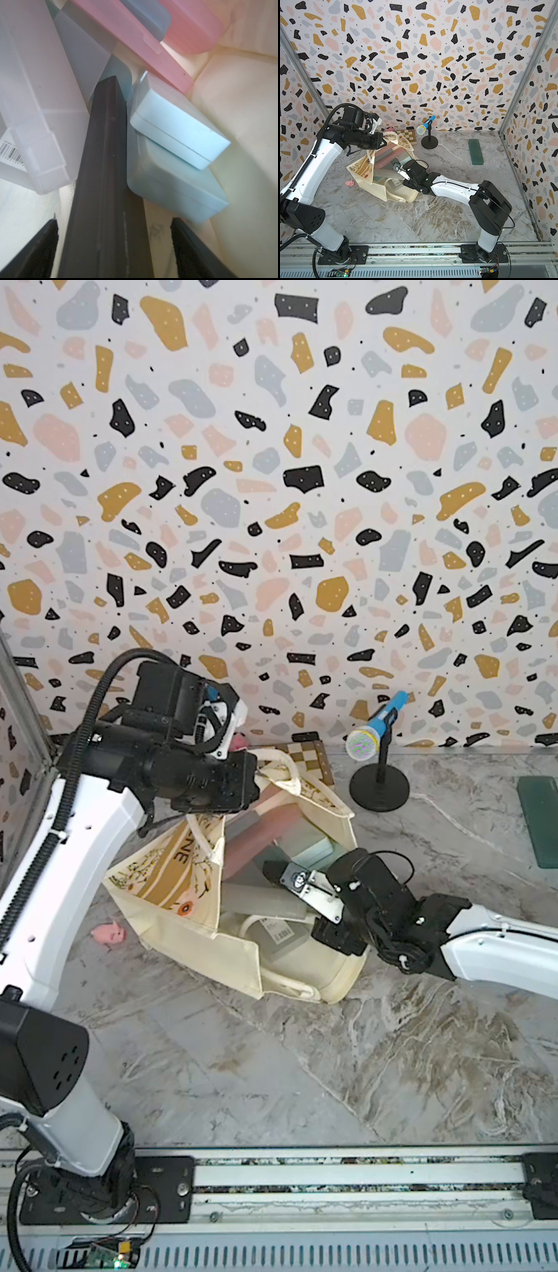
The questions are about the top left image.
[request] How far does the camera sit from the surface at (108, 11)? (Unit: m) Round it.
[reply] 0.14 m.
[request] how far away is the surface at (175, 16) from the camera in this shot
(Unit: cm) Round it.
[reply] I'd say 18 cm.
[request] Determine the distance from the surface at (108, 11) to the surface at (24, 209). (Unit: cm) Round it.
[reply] The distance is about 18 cm.
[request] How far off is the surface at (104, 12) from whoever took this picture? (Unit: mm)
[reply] Roughly 137 mm.
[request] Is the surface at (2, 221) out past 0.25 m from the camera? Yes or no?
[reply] No
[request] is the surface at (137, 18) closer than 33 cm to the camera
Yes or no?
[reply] Yes
